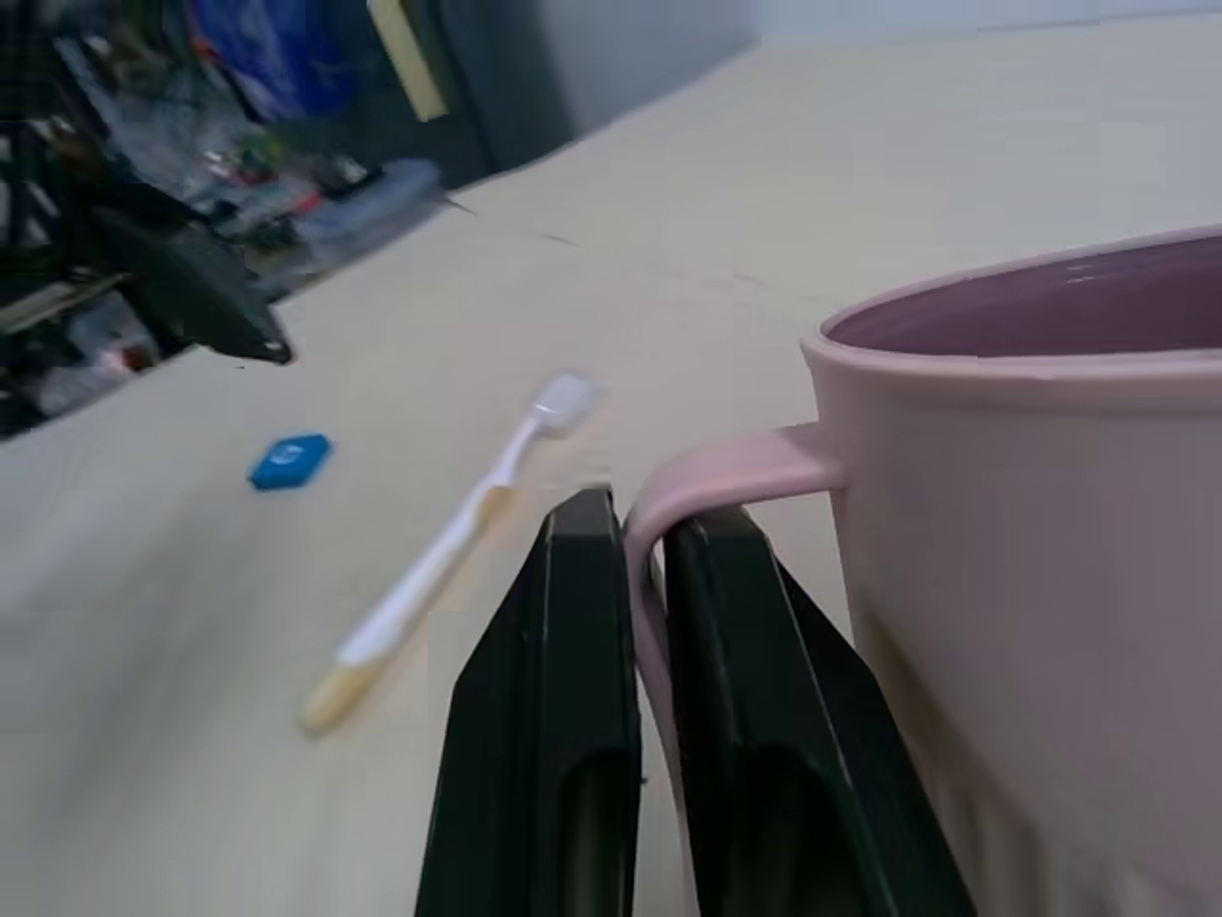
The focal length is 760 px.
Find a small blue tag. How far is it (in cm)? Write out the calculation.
Location: (289, 461)
Opposite edges: (261, 492), (319, 433)
Apparent span = √((319 − 261)² + (492 − 433)²) = 83 px
Real span ≈ 4.0 cm
Distance from the camera = focal length × real span / apparent span = 760 × 4.0 / 83 = 36.6 cm
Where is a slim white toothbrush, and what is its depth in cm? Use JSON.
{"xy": [443, 556], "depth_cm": 28.1}
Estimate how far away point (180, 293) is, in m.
0.15
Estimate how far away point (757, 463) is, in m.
0.08
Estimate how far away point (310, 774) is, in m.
0.23
